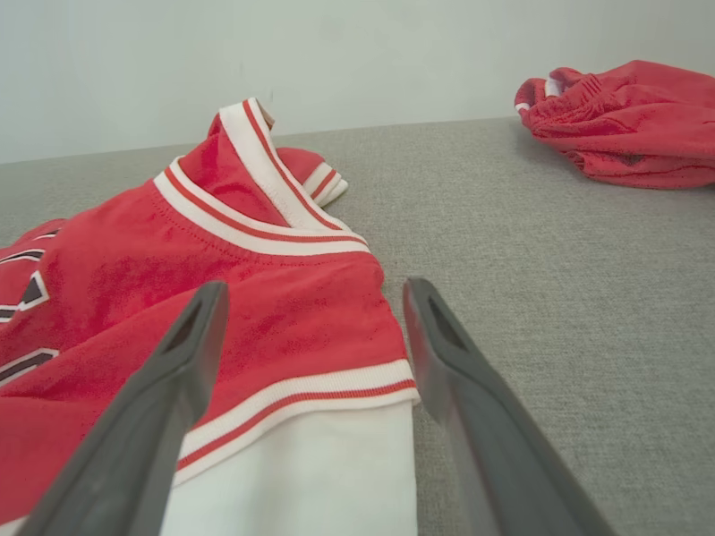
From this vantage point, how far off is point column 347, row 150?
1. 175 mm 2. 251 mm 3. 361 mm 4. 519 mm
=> 3
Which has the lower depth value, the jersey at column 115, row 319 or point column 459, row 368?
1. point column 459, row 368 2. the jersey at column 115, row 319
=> 1
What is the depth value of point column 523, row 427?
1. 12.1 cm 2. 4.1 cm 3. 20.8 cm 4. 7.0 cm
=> 4
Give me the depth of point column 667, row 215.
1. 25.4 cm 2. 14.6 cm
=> 1
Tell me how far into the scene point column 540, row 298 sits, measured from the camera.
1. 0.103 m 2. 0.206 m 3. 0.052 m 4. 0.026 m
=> 2
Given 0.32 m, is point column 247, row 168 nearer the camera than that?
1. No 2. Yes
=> 2
